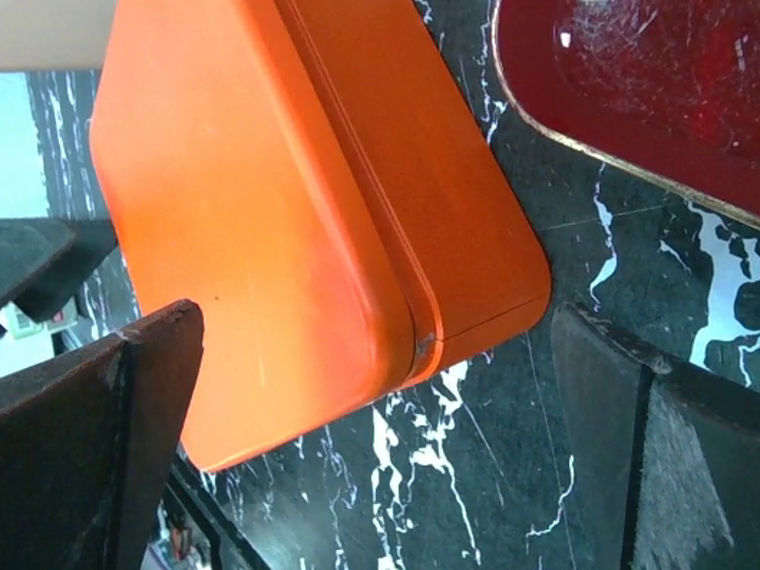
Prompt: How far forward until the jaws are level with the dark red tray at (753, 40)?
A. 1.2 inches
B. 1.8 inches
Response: B. 1.8 inches

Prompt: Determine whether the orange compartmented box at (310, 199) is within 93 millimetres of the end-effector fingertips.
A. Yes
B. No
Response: A. Yes

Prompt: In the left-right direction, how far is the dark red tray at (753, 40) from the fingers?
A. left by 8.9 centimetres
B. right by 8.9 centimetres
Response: B. right by 8.9 centimetres

